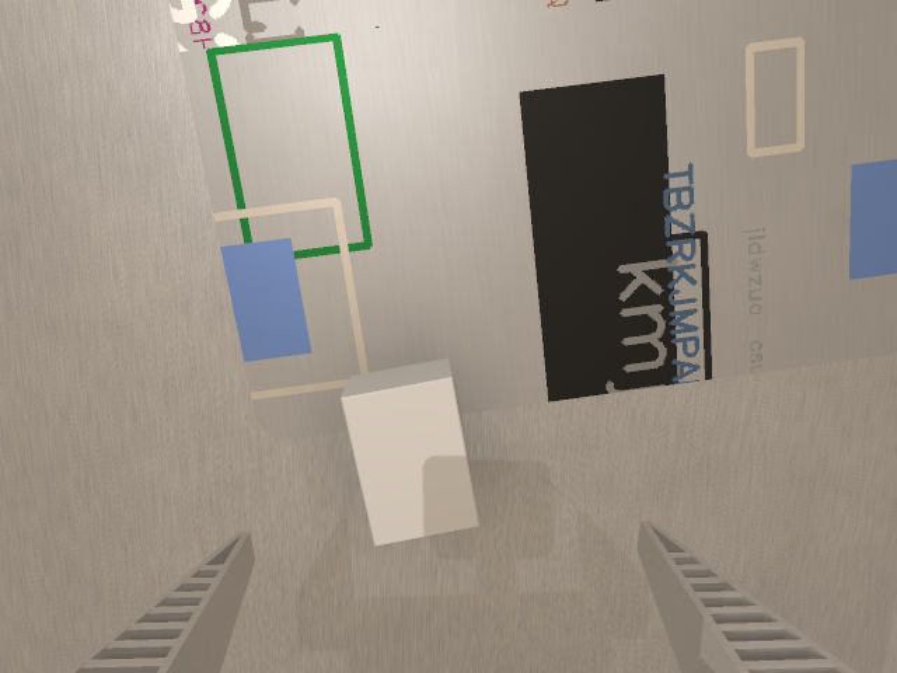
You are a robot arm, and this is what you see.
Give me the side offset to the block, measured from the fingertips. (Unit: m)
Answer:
left 0.014
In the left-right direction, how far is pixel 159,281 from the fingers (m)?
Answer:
left 0.125
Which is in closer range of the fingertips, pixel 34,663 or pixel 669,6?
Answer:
pixel 669,6
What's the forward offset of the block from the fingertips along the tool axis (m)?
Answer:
0.085
